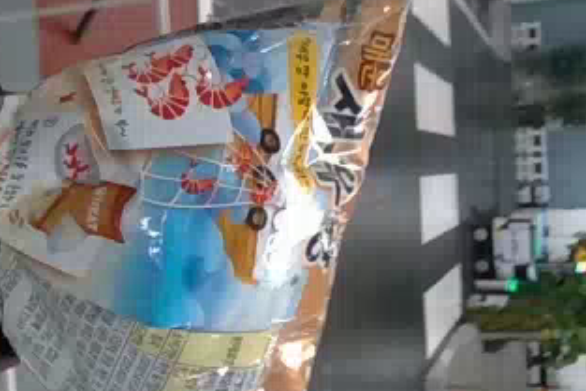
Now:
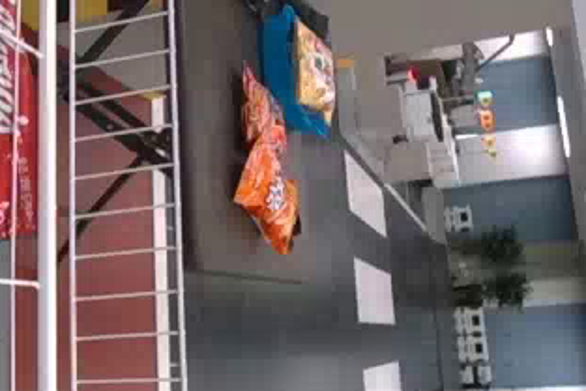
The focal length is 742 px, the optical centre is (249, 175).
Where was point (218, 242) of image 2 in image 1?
out of view
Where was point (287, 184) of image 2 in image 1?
out of view
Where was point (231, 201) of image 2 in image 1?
out of view
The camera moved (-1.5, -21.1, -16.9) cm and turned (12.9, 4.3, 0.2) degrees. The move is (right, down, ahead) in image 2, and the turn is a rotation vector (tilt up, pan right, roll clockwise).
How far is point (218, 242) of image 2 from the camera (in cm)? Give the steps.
Same point in image 1: out of view, so can't triangulate
Depth ≈ 127.4 cm
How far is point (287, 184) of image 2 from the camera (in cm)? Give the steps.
Same point in image 1: out of view, so can't triangulate
Depth ≈ 151.2 cm
